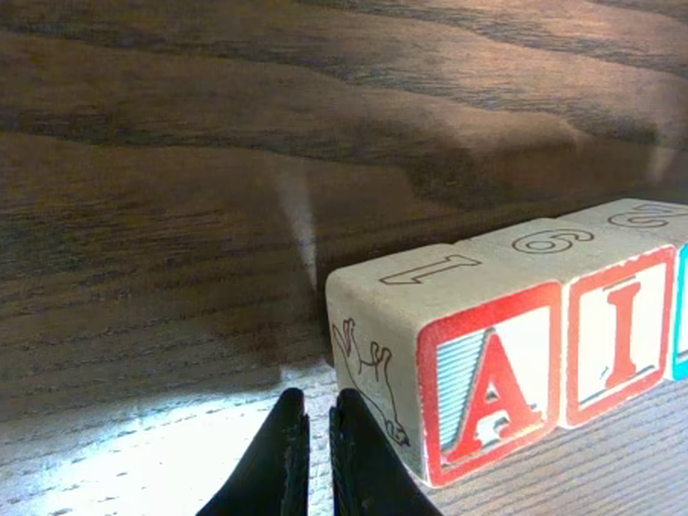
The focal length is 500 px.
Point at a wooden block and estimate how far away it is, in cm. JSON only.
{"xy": [443, 322], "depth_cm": 7.4}
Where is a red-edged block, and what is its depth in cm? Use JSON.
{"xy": [507, 419], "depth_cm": 8.2}
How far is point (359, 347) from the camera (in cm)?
8.9
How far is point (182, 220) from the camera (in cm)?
8.6
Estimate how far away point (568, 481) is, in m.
0.16
